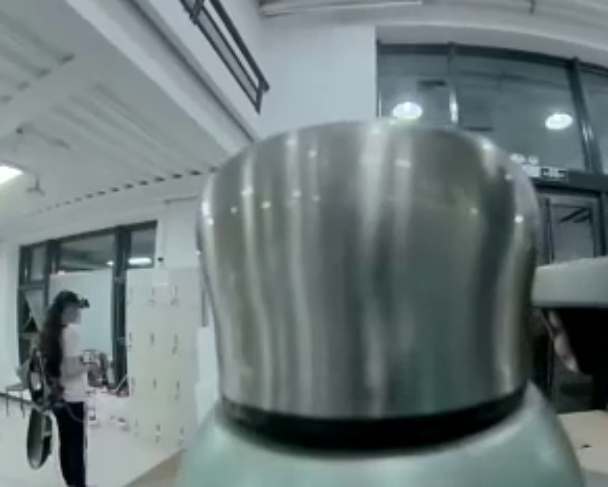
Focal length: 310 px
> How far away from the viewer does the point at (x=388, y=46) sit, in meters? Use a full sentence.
The camera sees the point at (x=388, y=46) at a depth of 3.904m.
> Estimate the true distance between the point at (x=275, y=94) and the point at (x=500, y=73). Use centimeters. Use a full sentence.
The Euclidean distance from the point at (x=275, y=94) to the point at (x=500, y=73) measures 281.2cm.
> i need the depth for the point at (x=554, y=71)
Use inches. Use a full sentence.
From the lens, the point at (x=554, y=71) is about 131.5in away.
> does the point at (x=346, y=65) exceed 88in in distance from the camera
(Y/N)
Y
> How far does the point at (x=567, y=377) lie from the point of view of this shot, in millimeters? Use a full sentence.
From the viewpoint of this photo, the point at (x=567, y=377) is 2424mm away.
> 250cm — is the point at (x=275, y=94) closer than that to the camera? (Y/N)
N
